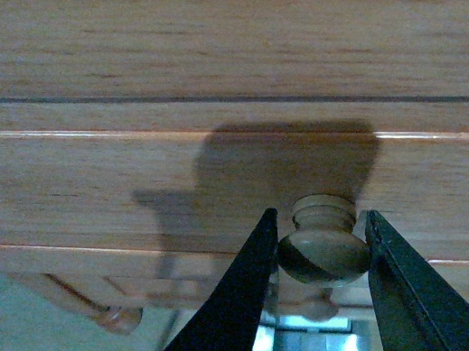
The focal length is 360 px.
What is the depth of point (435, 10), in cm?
5.9
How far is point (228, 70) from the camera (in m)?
0.069
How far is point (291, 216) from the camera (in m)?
0.107
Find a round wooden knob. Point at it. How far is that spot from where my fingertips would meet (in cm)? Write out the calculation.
Where the fingertips would meet: pixel (320, 223), depth ~ 10.2 cm
Round wooden knob: pixel (323, 255), depth ~ 8.6 cm
Forward = object depth - fingertip depth = 8.6 - 10.2 = -1.6 cm
Right of the fingertips ~ -0.1 cm
Down from the fingertips ~ 0.4 cm
Total distance = sqrt(forward**2 + right**2 + down**2) = sqrt((-1.6)**2 + (-0.1)**2 + 0.4**2) = 1.7 cm
